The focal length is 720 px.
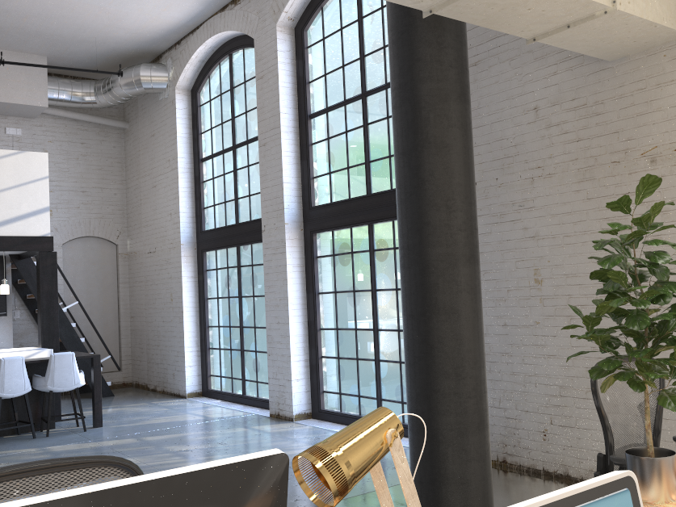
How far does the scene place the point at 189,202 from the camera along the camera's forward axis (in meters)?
11.1

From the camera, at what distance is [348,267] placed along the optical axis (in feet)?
26.4

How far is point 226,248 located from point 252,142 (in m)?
1.60

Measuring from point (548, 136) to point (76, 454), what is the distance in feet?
17.7

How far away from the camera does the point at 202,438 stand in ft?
25.1

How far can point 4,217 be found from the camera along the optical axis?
30.1 feet

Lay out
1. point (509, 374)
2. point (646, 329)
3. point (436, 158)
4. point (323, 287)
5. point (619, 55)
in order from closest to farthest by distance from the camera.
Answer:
point (646, 329)
point (436, 158)
point (619, 55)
point (509, 374)
point (323, 287)

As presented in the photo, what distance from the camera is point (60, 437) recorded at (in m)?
8.17

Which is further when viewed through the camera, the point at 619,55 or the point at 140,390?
the point at 140,390

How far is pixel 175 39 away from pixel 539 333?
25.6 feet

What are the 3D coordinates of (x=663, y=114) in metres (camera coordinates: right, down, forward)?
(2.14, -0.92, 4.65)

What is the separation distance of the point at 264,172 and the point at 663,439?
5.69m

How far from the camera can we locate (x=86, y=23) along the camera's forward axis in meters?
10.2

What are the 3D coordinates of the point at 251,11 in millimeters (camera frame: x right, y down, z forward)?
(-1094, -3071, 9139)

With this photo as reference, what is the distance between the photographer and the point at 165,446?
7389mm

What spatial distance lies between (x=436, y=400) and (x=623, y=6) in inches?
101

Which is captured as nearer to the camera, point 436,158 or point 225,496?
point 225,496

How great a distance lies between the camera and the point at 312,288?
8523mm

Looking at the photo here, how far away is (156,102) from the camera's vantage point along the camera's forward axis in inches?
462

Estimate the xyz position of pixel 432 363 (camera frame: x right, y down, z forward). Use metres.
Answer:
(0.59, 0.69, 4.44)

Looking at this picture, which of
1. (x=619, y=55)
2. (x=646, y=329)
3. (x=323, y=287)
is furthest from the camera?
(x=323, y=287)

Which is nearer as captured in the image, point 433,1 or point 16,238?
point 433,1

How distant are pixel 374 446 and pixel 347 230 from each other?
261 inches
